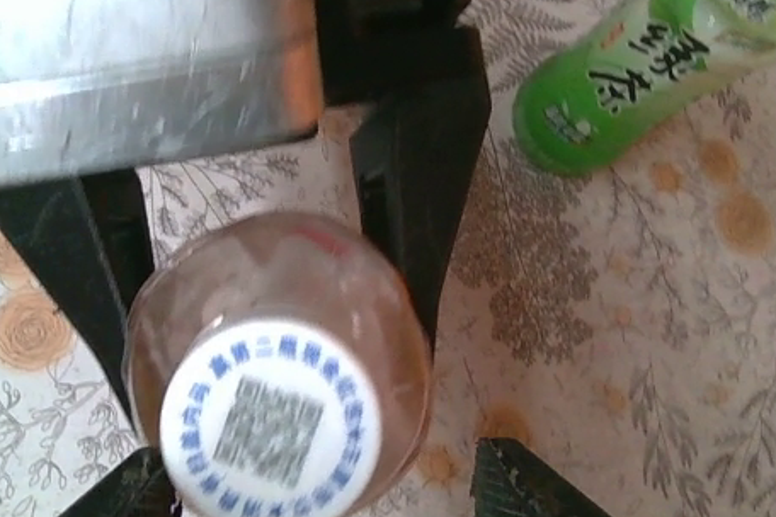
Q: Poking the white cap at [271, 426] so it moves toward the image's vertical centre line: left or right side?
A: Left
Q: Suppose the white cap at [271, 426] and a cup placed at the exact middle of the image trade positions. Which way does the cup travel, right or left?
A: Left
